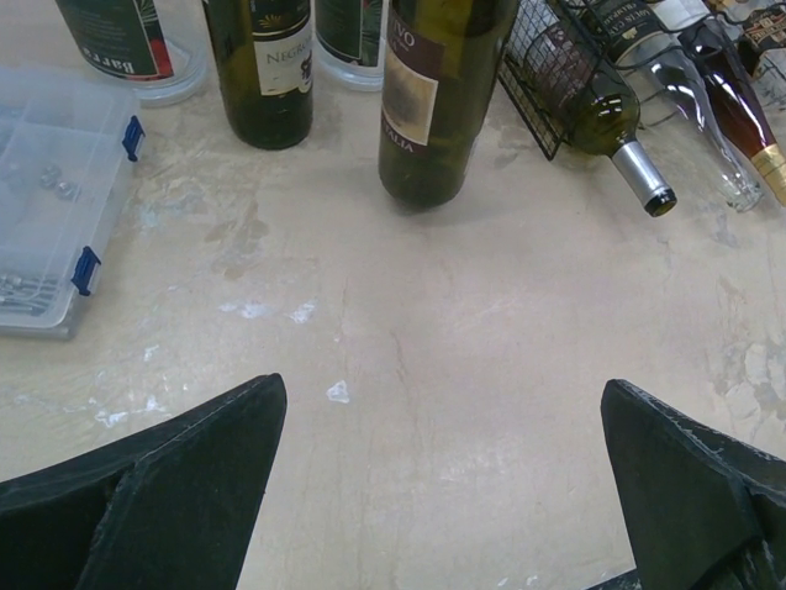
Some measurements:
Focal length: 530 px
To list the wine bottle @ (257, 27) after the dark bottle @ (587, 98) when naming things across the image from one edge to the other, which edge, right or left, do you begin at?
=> Right.
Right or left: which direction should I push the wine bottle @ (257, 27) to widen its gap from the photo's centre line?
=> Left.
